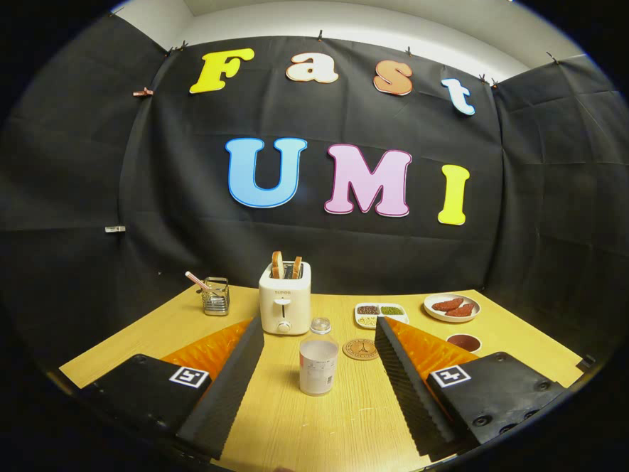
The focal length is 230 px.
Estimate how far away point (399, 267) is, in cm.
92.5
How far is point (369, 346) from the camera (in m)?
0.47
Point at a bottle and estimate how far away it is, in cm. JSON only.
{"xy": [320, 346], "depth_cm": 28.9}
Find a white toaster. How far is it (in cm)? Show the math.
Position in the image: (285, 295)
Endpoints: (259, 298), (310, 298)
Size in pixels = 310 - 259 = 51 px
Physical size ≈ 11.4 cm
Distance = focal length * physical size / size in pixels = 230 * 11.4 / 51 = 51.4 cm
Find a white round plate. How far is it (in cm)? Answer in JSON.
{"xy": [433, 298], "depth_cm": 70.8}
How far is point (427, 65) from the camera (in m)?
0.92
